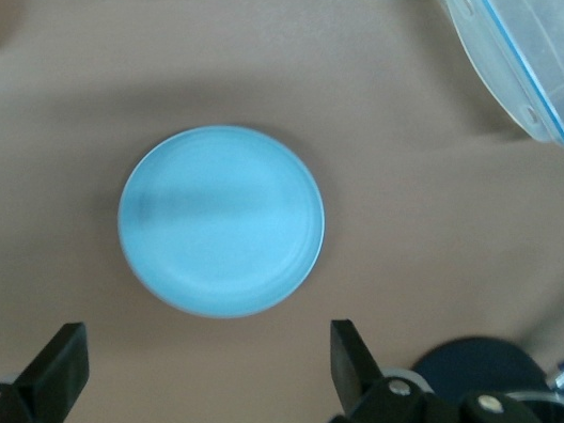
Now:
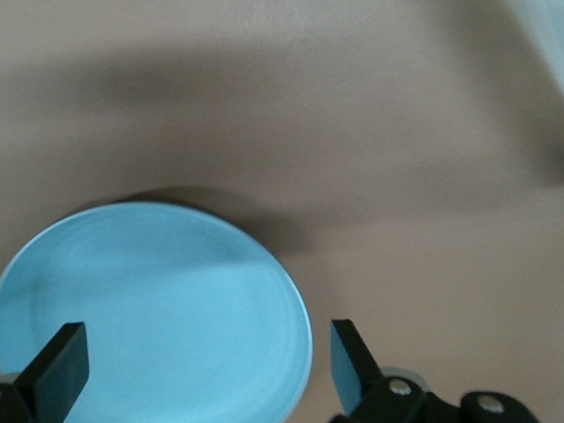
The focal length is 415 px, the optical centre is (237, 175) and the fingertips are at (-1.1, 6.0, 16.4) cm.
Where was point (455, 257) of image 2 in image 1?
[416, 179]
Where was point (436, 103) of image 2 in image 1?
[407, 78]
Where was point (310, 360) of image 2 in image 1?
[321, 243]
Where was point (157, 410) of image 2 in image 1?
[217, 280]
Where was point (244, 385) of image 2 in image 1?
[277, 260]
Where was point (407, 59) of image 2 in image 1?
[390, 49]
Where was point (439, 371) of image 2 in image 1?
[404, 259]
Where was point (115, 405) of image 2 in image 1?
[189, 277]
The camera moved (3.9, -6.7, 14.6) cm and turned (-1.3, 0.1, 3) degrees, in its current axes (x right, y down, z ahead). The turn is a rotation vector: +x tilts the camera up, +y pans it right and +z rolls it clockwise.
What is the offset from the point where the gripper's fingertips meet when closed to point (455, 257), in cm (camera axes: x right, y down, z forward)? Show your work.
In image 1: (416, 179)
Lens distortion: small
Without the rotation = (416, 179) rotated by (1.3, -0.1, -3) degrees = (415, 160)
Disparity in y = 160 - 257 = -97 px
Pixels from centre = 160 - 175 = -15 px
Depth = (focal length * move down - pixels from centre * move ahead) / disparity = (415 * (-6.7) - (-15) * 14.6) / (-97) = (-2780.5 - (-219)) / (-97) = -2561.5 / (-97) = 26.4 cm
Right of the camera ≈ 14.0 cm
Down from the camera ≈ 5.3 cm
From the fingertips = (right, down, depth) - fingertips = (14.0, 5.3, 26.4) - (-1.1, 6.0, 16.4) = (15.1, -0.7, 10.0) cm
Between the fingers? no
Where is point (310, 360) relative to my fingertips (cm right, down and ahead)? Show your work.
In image 1: (321, 243)
Lens distortion: small
Without the rotation = (321, 243) rotated by (1.3, -0.1, -3) degrees = (323, 229)
Disparity in y = 229 - 360 = -131 px
Pixels from centre = 229 - 175 = 54 px
Depth = (focal length * move down - pixels from centre * move ahead) / disparity = (415 * (-6.7) - 54 * 14.6) / (-131) = (-2780.5 - 788.4) / (-131) = -3568.9 / (-131) = 27.2 cm
Right of the camera = (x - centre x) * depth / focal length = (310 - 237) * 27.2 / 415 = 4.8 cm
Down from the camera = (y - centre y) * depth / focal length = (360 - 175) * 27.2 / 415 = 12.1 cm
From the fingertips = (right, down, depth) - fingertips = (4.8, 12.1, 27.2) - (-1.1, 6.0, 16.4) = (5.9, 6.1, 10.8) cm
Between the fingers? no
